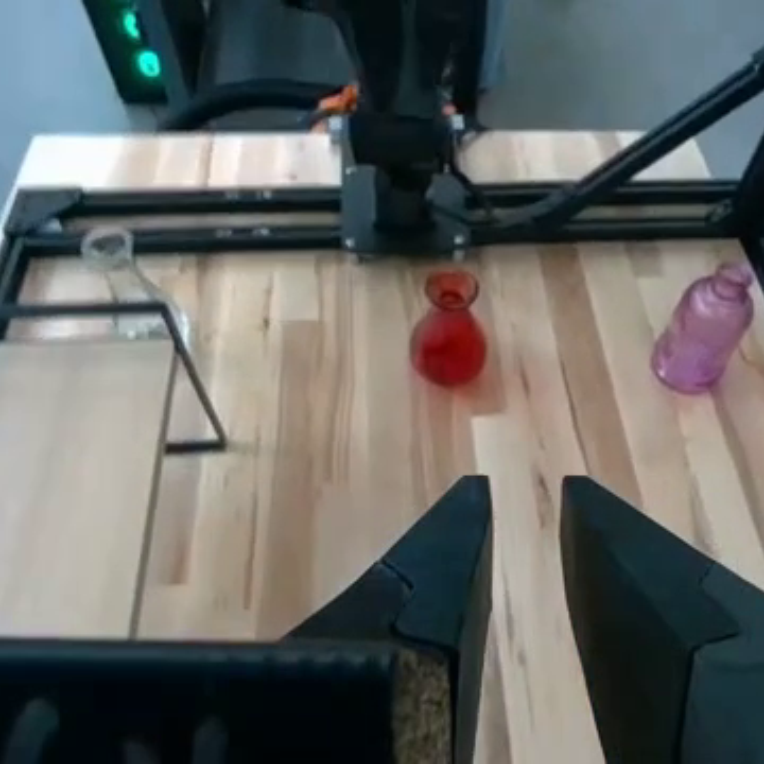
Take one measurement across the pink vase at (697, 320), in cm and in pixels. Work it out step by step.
Physical size ≈ 6.0 cm
Opposite edges: (674, 308), (738, 342)
Size in the image = √((738 − 674)² + (342 − 308)²) = 72 px
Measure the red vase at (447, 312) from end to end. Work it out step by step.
Physical size ≈ 10.0 cm
Opposite edges: (447, 272), (447, 385)
Size in the image = 385 − 272 = 113 px
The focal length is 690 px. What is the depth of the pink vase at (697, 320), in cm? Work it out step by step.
Depth = focal length × physical size ÷ size in the image = 690 × 6.0 ÷ 72 = 57.5 cm
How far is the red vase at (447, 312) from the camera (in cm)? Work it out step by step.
Depth = focal length × physical size ÷ size in the image = 690 × 10.0 ÷ 113 = 61.1 cm
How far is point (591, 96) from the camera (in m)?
2.304
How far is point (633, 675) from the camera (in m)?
0.073
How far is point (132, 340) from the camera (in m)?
0.442
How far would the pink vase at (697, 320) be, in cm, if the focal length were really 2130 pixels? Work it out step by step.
Depth = focal length × physical size ÷ size in the image = 2130 × 6.0 ÷ 72 = 177.5 cm
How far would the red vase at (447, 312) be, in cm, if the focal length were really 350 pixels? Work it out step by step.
Depth = focal length × physical size ÷ size in the image = 350 × 10.0 ÷ 113 = 31.0 cm
